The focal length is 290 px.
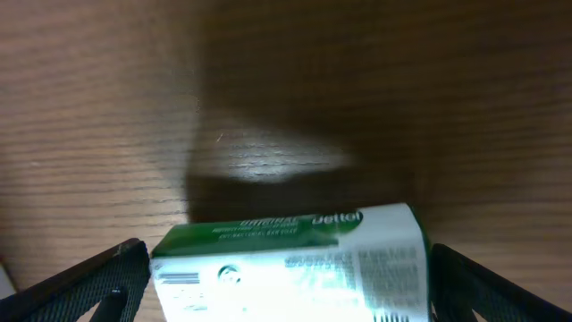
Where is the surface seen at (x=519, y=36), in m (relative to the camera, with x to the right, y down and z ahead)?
(0.068, -0.035, 0.082)

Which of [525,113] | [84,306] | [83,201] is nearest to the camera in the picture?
[84,306]

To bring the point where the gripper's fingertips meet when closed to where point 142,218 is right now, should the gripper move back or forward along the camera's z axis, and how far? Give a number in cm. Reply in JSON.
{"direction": "forward", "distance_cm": 2.7}

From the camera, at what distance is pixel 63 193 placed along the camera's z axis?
0.12 m

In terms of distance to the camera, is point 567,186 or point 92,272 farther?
point 567,186

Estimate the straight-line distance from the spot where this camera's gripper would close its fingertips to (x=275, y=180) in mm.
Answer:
30

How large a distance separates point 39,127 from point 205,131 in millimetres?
69

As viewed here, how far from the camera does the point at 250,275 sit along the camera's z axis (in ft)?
0.28

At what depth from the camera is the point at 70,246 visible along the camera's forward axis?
13.2cm

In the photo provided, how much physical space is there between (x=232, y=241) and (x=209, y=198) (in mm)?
30

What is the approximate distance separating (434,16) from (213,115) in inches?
3.00

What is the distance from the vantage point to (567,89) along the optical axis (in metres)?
0.09

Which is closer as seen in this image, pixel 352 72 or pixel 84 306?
pixel 84 306

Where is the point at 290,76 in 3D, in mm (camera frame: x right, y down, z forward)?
(2, -27, 95)

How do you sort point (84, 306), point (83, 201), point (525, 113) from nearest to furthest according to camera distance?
1. point (84, 306)
2. point (525, 113)
3. point (83, 201)

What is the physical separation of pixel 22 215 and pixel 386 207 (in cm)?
15.6

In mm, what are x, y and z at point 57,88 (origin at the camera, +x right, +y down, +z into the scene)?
(-84, -27, 107)

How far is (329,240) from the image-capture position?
83mm

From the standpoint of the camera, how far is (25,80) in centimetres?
10.8

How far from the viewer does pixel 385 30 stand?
3.41 inches

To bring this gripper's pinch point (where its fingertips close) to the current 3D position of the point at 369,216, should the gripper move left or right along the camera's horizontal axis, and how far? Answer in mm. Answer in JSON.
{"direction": "right", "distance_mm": 27}

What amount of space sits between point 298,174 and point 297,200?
0.01 meters

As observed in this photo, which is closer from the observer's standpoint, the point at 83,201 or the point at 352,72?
the point at 352,72

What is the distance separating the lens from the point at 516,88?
87 mm

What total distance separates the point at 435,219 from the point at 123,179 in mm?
121

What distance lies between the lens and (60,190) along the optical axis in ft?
0.40

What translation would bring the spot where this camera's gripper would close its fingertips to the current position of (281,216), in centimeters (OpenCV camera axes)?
(-0.1, -1.3, 1.7)
